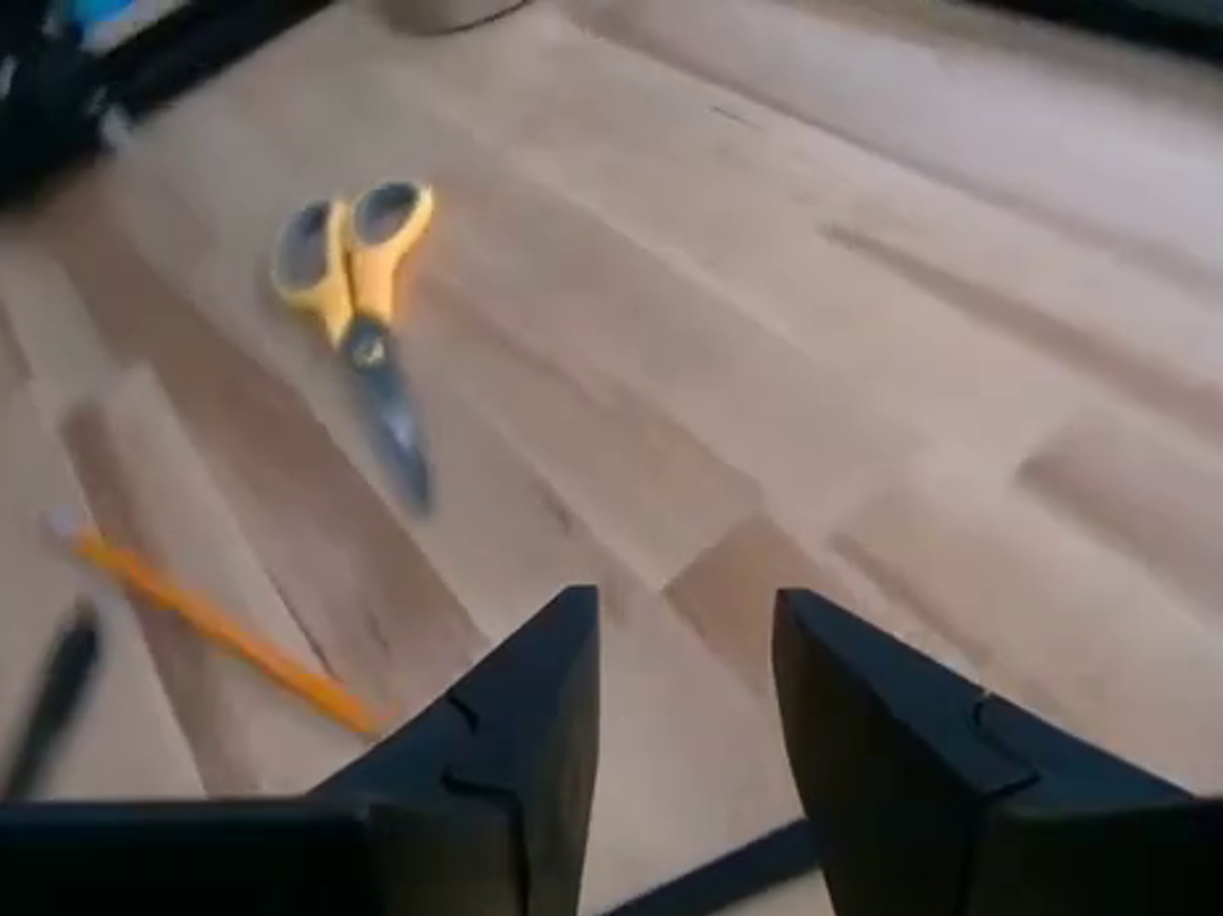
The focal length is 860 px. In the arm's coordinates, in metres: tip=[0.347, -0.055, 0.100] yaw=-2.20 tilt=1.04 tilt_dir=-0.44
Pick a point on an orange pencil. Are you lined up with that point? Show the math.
Orange pencil: pixel (322, 693)
Spot straight below the gripper: (810, 850)
Error right in the picture ≈ -0.133 m
Error up in the picture ≈ 0.049 m
Picture right, in the arm's axes = (cos(yaw), sin(yaw)) = (cos(-2.20), sin(-2.20)) = (-0.589, -0.808)
Picture up, in the arm's axes = (-sin(yaw), cos(yaw)) = (0.808, -0.589)
Move = error right × picture right + error up × picture up = -0.133 × (-0.589, -0.808) + 0.049 × (0.808, -0.589) = (0.118, 0.079) m
New position = tip + move = (0.347, -0.055) + (0.118, 0.079) = (0.465, 0.024) m
Distance to move = √(0.118² + 0.079²) = 0.142 m
Lined up (within 0.02 m)? 0.142 ≥ 0.02, so no
